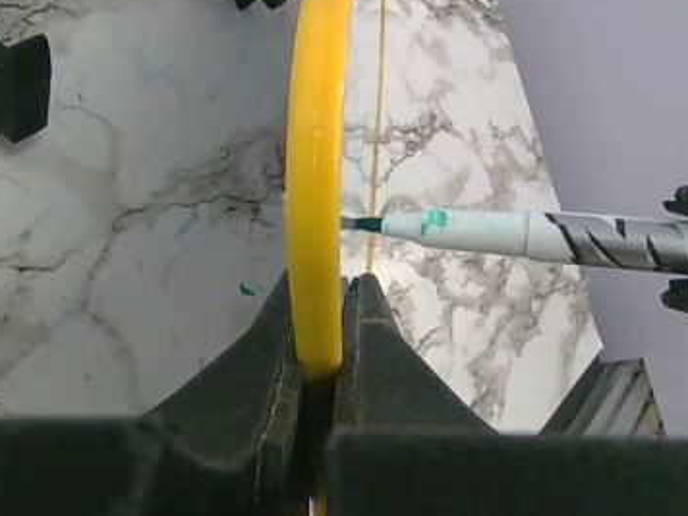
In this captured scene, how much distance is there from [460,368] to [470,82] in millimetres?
206

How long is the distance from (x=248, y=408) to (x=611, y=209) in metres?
0.608

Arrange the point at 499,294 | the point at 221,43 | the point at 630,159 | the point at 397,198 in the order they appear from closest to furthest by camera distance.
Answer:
the point at 221,43
the point at 397,198
the point at 499,294
the point at 630,159

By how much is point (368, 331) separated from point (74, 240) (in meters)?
0.161

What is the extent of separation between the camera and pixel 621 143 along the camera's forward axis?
619 mm

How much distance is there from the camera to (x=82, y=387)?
0.235 meters

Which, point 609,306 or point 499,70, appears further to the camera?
point 609,306

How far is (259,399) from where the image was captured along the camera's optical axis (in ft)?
0.283

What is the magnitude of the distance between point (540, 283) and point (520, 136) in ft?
0.382

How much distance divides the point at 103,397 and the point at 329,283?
6.83 inches

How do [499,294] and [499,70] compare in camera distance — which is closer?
[499,294]

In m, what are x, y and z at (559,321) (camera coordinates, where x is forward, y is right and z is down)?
(0.558, 0.159, 0.046)

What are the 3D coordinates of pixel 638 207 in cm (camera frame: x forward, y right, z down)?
(62.5, 24.7, -4.2)

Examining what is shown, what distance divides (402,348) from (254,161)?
0.226 m

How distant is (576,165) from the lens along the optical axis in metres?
0.642

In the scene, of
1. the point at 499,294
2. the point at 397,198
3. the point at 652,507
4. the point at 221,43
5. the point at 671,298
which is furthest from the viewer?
the point at 499,294

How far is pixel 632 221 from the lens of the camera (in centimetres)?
13.9

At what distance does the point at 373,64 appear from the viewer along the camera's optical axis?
0.418 m

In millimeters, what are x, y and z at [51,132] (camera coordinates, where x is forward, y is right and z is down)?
(242, -94, -40)

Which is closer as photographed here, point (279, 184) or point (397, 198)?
point (279, 184)

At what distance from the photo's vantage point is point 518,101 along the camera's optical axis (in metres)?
0.588

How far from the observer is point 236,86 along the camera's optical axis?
0.319m

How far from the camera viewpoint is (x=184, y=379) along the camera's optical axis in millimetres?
267
